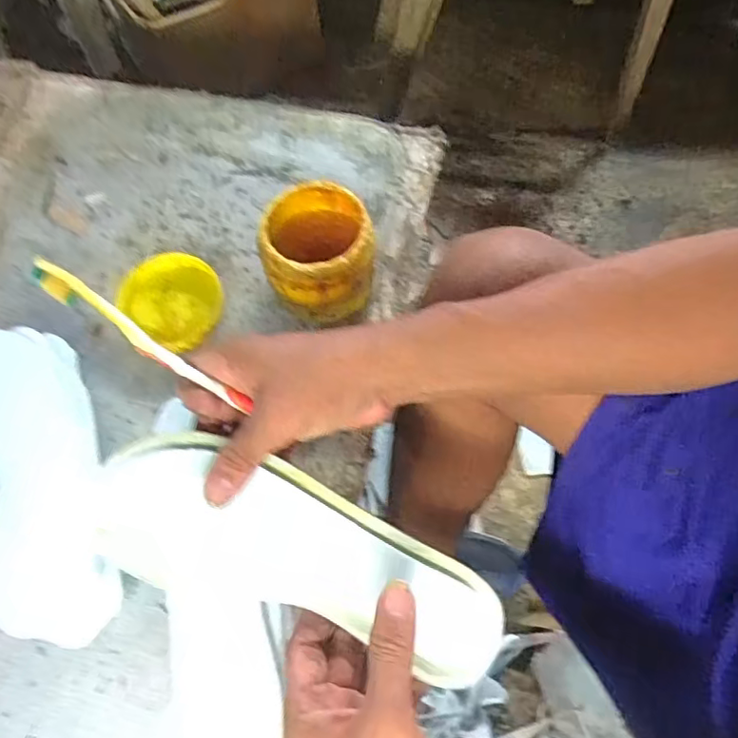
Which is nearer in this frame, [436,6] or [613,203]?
[436,6]

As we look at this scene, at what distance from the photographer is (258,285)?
0.557m

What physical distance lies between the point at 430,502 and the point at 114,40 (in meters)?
1.199

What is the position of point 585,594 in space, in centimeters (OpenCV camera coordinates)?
(18.7, 19.6, 50.9)

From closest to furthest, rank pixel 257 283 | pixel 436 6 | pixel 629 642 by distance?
1. pixel 629 642
2. pixel 257 283
3. pixel 436 6

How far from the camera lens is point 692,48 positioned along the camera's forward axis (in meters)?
1.213

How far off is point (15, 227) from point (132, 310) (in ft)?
0.556

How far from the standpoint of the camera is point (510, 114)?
1.220 meters

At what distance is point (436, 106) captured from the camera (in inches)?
51.46

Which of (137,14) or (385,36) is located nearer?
(137,14)

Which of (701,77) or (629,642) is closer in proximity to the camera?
(629,642)

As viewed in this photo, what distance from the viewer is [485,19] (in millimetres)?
1252

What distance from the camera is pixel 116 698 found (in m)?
0.433

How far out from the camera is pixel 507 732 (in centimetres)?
81.1

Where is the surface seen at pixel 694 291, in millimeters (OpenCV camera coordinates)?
(184, -44, 332)

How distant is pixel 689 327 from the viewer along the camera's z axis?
1.097 ft

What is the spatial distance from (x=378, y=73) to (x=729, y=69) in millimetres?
756

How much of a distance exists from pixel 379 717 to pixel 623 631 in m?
0.284

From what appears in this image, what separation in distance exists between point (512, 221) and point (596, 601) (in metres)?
0.825

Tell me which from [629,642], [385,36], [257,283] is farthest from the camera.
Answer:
[385,36]

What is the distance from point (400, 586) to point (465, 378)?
0.125 meters

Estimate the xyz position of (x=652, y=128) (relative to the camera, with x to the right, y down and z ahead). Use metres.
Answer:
(0.644, -0.545, 1.334)

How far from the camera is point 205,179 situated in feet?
1.977
